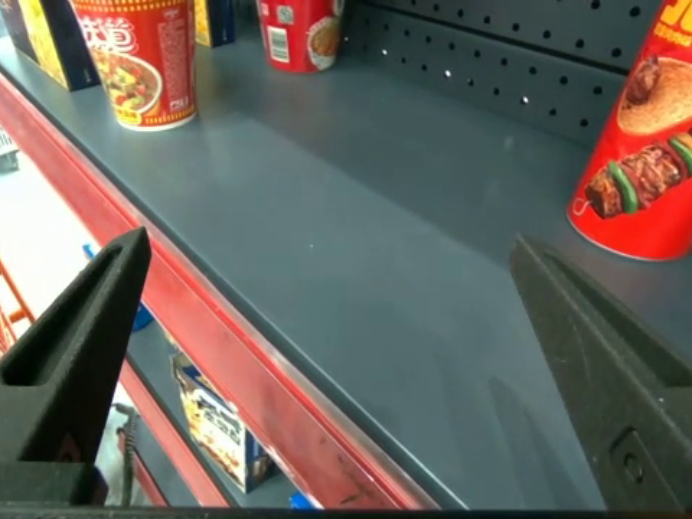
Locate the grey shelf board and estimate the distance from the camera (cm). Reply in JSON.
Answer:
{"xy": [418, 247], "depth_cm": 29.1}

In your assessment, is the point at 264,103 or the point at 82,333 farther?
the point at 264,103

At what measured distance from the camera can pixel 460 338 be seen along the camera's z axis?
0.803ft

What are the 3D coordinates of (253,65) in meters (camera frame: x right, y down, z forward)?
(-0.095, -0.196, 0.477)

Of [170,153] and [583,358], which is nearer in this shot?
[583,358]

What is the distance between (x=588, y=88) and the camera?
37.3cm

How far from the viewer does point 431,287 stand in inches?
10.55

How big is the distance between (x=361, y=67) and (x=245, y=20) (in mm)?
188

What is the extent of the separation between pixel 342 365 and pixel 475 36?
317mm

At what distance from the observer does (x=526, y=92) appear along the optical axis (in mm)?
402

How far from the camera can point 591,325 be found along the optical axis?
9.8cm

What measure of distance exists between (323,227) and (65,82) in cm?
30.5

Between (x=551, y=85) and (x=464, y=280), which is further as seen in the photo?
(x=551, y=85)

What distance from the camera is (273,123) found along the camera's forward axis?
1.281 ft

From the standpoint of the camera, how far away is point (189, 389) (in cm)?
51.4

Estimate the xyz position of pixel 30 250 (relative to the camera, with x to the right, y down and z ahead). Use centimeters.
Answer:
(-104.5, -3.1, 149.2)

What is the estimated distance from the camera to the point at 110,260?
105 millimetres

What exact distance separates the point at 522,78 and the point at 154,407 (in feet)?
1.94
